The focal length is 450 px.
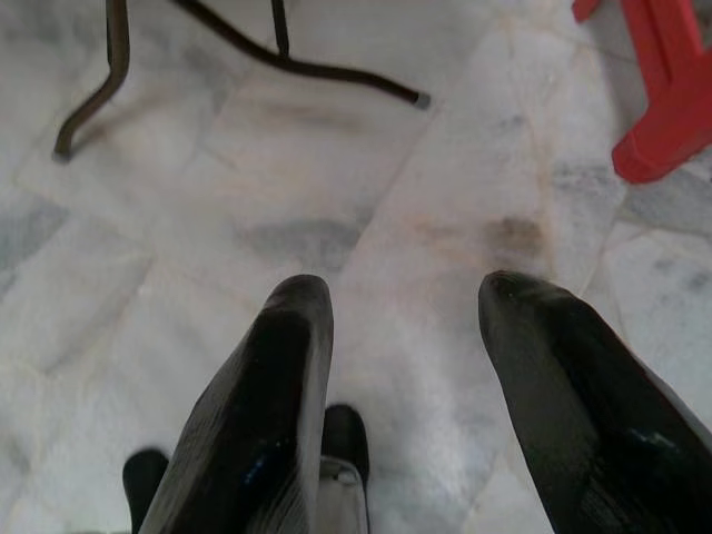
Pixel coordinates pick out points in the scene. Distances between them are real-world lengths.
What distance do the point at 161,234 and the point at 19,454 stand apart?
381mm

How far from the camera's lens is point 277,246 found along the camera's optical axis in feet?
2.30

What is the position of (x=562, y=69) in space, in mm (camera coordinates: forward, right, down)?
(726, 335, -316)

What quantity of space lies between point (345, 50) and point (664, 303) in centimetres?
64.8

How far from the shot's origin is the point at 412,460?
619mm

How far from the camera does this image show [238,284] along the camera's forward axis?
0.69 metres

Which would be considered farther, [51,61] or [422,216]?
[51,61]

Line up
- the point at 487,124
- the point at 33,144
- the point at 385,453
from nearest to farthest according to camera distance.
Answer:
the point at 385,453, the point at 487,124, the point at 33,144

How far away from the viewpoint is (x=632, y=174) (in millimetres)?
666

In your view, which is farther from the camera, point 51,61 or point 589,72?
point 51,61

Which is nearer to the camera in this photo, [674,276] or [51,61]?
[674,276]

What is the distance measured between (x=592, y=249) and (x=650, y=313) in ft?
0.39

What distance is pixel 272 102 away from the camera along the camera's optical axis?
2.526 ft

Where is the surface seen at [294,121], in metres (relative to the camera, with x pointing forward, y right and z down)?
(0.753, -0.104, -0.238)

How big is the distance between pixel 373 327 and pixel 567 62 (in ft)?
1.75

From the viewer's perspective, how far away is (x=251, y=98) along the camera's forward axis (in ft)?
2.55

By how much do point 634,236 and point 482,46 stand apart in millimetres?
393

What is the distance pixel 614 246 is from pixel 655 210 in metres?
0.09

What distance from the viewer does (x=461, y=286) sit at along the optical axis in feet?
2.18

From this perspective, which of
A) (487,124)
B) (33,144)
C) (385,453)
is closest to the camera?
(385,453)

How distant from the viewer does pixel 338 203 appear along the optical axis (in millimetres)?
708

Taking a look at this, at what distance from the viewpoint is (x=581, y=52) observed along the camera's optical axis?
0.73 metres

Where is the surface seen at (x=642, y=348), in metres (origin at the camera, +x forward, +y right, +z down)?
(0.634, 0.405, 0.120)
